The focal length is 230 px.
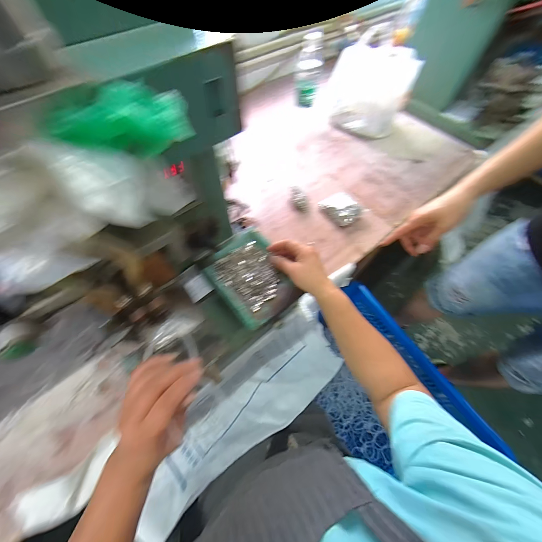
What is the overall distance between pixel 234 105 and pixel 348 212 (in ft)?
1.33

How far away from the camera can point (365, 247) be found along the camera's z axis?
1.841 ft

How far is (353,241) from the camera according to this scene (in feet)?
1.89

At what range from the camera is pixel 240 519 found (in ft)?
0.75

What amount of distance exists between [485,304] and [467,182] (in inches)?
14.73

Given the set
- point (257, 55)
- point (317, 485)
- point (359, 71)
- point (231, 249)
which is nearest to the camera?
point (317, 485)

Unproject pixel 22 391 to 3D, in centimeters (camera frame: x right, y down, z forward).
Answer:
(-45.6, 22.1, 42.0)

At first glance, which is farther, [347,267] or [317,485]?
[347,267]

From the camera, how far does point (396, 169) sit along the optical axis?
27.63 inches

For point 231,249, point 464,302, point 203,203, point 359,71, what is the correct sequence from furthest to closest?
1. point 359,71
2. point 464,302
3. point 231,249
4. point 203,203

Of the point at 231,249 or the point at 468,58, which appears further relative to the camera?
the point at 468,58

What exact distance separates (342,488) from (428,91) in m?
1.12

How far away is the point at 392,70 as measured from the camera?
25.35 inches

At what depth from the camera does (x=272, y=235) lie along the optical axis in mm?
581

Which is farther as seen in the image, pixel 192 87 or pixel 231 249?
pixel 231 249

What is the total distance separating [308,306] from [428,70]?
0.92 metres

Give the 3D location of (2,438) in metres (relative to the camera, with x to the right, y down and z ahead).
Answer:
(-0.453, 0.283, 0.386)

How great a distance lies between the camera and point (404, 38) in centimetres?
83.5

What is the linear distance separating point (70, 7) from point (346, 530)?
1.696 ft

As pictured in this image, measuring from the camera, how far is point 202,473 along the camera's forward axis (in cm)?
43.8

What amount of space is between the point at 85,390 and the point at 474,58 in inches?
50.31

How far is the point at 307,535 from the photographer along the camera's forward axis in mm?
196

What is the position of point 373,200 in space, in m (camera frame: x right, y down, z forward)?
(0.291, -0.201, 0.652)
